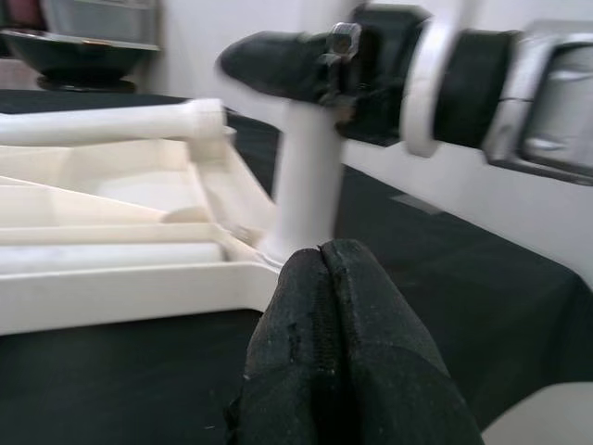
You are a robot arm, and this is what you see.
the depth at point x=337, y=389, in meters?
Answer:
Looks like 0.058 meters.
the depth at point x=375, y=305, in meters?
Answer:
Looks like 0.066 meters.
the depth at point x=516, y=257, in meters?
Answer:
Looks like 0.399 meters.
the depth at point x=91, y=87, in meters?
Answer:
Looks like 1.005 meters.
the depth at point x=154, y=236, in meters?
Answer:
Looks like 0.217 meters.
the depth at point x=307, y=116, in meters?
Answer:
Looks like 0.189 meters.
